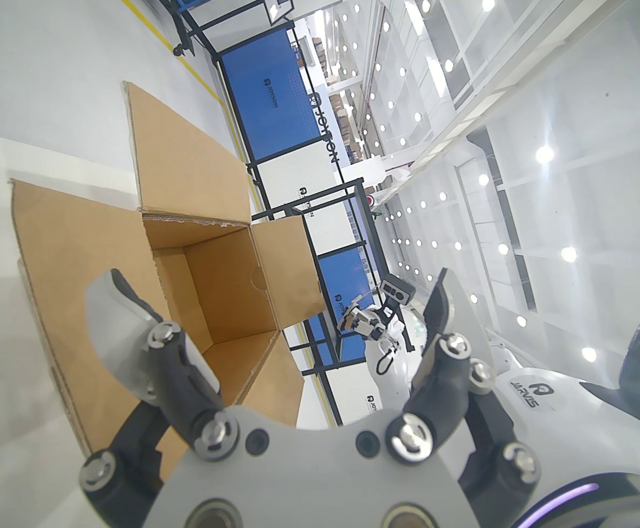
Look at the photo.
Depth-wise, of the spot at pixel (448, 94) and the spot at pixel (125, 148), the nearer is the spot at pixel (125, 148).
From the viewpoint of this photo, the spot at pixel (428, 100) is 4.8 m away.
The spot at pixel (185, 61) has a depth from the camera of 2.4 m.
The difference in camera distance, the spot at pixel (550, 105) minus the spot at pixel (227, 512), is 3.6 m.
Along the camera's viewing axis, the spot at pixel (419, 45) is 4.3 m out.
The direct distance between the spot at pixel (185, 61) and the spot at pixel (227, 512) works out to 3.4 m.
